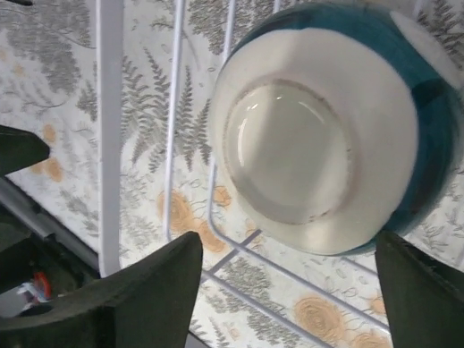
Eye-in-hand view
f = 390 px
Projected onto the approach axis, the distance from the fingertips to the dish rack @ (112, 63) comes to 47 millimeters.
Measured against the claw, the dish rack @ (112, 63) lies left.
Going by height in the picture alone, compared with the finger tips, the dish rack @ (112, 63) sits higher.
